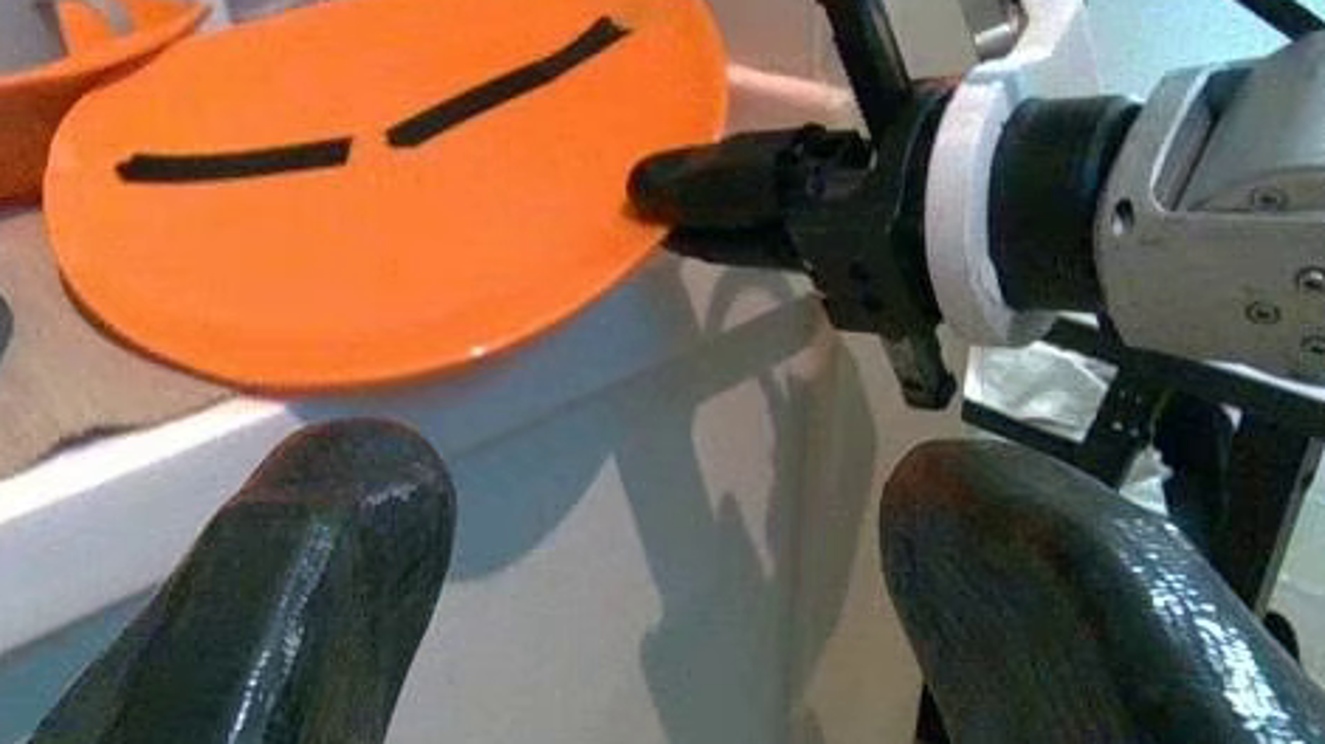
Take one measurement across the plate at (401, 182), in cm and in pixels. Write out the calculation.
Actual span ~ 20.2 cm
Edges: (64, 267), (723, 102)
Span in pixels = sqrt((723 - 64)**2 + (267 - 102)**2) = 679 px
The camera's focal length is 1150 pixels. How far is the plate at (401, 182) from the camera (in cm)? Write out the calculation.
Distance from the camera = focal length * actual span / span in pixels = 1150 * 20.2 / 679 = 34.2 cm
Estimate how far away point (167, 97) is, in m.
0.415
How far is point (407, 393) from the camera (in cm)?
31.2
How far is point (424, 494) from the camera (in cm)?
9.6
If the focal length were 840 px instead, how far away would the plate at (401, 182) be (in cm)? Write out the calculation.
Distance from the camera = focal length * actual span / span in pixels = 840 * 20.2 / 679 = 25.0 cm
